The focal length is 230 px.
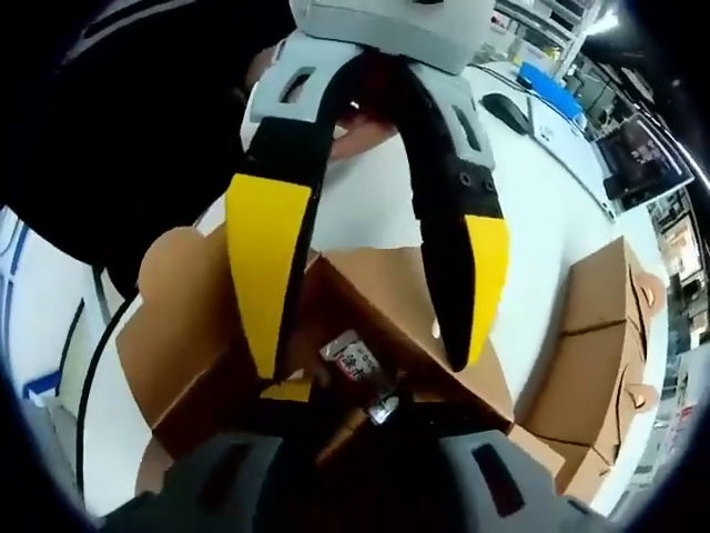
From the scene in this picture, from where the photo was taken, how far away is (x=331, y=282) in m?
0.080

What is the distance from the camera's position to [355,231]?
16.9 centimetres

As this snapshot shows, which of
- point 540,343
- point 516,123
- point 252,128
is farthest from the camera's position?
point 516,123

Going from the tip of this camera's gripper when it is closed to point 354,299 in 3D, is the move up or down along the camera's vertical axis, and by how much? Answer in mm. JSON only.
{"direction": "up", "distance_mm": 45}

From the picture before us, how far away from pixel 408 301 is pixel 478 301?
2.4 cm

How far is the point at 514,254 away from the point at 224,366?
0.222m

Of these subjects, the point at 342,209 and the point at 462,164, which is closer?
the point at 462,164

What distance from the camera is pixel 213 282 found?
2.61 inches

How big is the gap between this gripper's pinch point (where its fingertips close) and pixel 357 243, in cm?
8.3

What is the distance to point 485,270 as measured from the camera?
62mm

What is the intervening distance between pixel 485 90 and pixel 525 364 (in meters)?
0.492

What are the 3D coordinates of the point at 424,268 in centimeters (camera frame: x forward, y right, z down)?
(8.6, 2.4, 0.0)

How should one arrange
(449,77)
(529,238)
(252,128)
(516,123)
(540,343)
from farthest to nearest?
(516,123) > (529,238) > (540,343) > (449,77) > (252,128)

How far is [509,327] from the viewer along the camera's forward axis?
155 mm

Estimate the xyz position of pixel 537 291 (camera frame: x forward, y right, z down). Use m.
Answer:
(0.170, 0.163, 0.021)

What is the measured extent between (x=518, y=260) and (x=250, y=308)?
21.4 cm

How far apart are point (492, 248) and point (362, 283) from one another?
42 millimetres

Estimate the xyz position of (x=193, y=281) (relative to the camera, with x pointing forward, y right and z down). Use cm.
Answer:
(6.5, -5.7, 0.5)

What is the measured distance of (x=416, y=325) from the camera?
0.072m

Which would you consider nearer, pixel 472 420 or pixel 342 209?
pixel 472 420

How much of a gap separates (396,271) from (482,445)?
6.7 cm

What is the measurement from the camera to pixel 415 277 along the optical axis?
8.8 cm

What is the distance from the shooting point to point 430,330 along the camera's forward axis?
73 mm

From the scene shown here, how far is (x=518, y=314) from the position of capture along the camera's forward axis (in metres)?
0.160

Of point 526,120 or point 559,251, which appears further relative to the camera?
point 526,120

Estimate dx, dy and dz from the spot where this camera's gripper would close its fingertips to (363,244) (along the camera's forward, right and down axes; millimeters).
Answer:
(38, -9, -72)

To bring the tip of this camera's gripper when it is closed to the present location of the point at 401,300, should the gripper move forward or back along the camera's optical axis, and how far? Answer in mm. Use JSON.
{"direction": "back", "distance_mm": 51}
